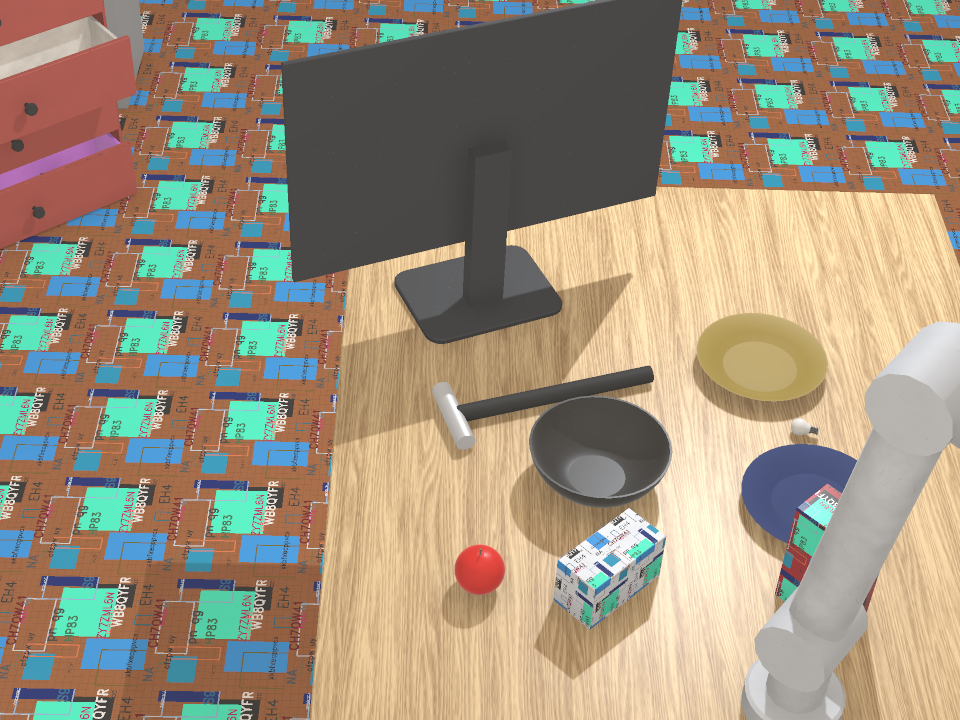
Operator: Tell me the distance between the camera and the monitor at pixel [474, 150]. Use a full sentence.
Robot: The image puts the monitor at pixel [474, 150] at a depth of 2.24 m.
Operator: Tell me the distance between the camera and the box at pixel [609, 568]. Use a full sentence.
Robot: The image puts the box at pixel [609, 568] at a depth of 1.96 m.
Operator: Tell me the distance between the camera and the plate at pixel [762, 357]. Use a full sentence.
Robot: The image puts the plate at pixel [762, 357] at a depth of 2.36 m.
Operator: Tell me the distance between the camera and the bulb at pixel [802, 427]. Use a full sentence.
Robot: The image puts the bulb at pixel [802, 427] at a depth of 2.24 m.
